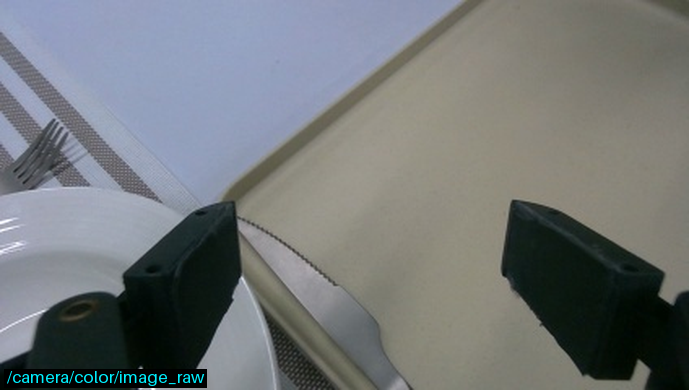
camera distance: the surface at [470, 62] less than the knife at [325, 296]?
No.
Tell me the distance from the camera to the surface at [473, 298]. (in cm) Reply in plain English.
The scene depth at the surface at [473, 298] is 18.2 cm.
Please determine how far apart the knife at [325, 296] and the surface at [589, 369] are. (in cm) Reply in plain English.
The real-world distance between the knife at [325, 296] and the surface at [589, 369] is approximately 12.4 cm.
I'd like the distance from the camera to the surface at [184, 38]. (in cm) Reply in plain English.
In camera coordinates, the surface at [184, 38] has a depth of 27.2 cm.
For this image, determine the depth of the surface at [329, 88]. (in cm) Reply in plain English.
From the viewpoint of this photo, the surface at [329, 88] is 25.0 cm away.
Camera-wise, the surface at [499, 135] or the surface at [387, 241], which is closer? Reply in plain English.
Between the surface at [499, 135] and the surface at [387, 241], the one more in the foreground is the surface at [387, 241].
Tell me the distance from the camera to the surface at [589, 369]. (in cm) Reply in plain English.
The scene depth at the surface at [589, 369] is 6.9 cm.
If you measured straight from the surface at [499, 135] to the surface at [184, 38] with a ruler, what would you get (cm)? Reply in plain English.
The estimated distance from the surface at [184, 38] to the surface at [499, 135] is 24.4 cm.
